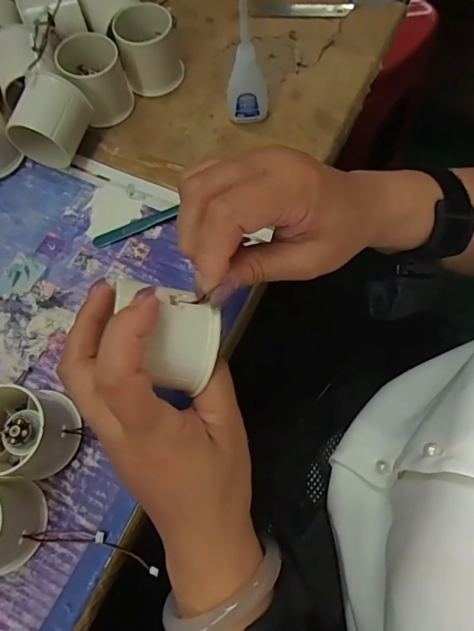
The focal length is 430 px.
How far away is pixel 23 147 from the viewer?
35.5cm

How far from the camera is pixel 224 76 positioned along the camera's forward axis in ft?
1.34

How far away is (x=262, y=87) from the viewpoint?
0.36m

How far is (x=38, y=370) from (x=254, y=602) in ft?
0.67

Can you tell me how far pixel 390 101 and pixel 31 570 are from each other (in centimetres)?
149.0

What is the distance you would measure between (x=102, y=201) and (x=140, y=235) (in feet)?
0.16

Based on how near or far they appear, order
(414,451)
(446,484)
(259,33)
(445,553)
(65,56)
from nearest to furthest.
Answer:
1. (445,553)
2. (446,484)
3. (414,451)
4. (65,56)
5. (259,33)

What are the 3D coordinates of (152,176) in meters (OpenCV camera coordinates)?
(-0.072, -0.119, 0.366)

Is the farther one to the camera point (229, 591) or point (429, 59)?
point (429, 59)

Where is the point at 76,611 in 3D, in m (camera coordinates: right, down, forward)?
(-0.095, 0.175, 0.252)

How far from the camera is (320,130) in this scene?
37.9 cm

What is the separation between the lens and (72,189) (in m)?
0.36

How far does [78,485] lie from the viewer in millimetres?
278

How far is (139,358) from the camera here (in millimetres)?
178

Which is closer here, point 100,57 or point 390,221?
point 390,221

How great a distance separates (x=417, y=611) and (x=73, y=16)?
1.600 ft

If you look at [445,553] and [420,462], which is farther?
[420,462]

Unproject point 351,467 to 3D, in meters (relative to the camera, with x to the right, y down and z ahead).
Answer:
(0.081, 0.108, 0.302)

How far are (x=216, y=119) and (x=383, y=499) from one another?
340mm

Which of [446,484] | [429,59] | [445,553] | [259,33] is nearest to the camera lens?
[445,553]

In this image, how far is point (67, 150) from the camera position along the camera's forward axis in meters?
0.34

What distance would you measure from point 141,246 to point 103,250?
1.18 inches

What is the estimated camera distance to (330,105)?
1.272ft
